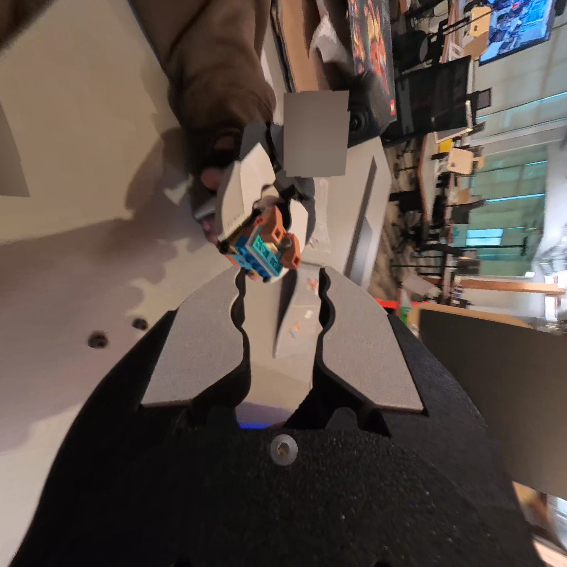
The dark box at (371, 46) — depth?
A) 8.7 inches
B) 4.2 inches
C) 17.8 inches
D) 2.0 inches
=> C
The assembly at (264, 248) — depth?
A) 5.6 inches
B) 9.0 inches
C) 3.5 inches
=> A
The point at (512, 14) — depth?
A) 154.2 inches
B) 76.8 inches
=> A
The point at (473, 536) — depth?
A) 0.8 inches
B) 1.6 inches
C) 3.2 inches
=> B
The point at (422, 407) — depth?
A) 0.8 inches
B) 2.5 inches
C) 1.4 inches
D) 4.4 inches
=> B
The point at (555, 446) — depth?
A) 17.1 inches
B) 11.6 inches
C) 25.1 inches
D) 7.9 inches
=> A
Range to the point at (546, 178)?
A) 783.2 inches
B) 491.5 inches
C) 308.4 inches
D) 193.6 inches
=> D
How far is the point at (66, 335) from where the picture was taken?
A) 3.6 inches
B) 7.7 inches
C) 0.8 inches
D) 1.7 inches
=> B
